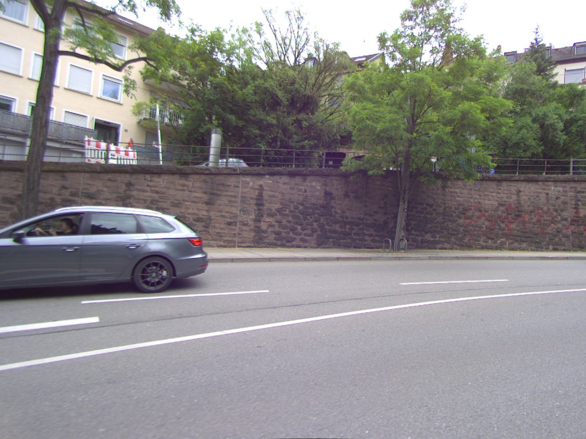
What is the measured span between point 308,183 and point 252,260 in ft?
21.8

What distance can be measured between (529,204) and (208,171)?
52.0ft

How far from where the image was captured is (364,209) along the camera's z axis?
55.2 ft

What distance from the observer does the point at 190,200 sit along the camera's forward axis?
14598 mm

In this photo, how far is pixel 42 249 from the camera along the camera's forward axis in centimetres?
580

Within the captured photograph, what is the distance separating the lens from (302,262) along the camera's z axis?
10.7 m

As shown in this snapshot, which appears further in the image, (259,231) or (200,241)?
(259,231)

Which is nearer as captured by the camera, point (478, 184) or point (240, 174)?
point (240, 174)

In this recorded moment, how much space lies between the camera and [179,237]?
6.76 m

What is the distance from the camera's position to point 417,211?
56.8 feet

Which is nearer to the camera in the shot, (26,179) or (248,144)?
(26,179)

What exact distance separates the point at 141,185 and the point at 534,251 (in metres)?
15.9

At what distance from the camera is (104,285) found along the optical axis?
6.72 metres

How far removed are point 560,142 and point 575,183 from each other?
9.14m

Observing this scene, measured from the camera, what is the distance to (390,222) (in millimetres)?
16963

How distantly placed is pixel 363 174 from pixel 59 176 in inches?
477

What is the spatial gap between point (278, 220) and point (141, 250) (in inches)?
375

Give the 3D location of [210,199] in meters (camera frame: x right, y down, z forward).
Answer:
(-3.36, -0.79, 14.93)

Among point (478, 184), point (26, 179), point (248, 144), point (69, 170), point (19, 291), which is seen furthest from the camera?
point (248, 144)

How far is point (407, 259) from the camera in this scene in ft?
38.1

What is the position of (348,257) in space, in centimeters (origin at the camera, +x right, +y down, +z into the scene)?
(182, 122, 1183)

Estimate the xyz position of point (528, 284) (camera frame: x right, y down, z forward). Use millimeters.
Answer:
(5228, 1393, 7718)

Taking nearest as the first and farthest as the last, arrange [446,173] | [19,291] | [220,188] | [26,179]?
[19,291] < [26,179] < [220,188] < [446,173]
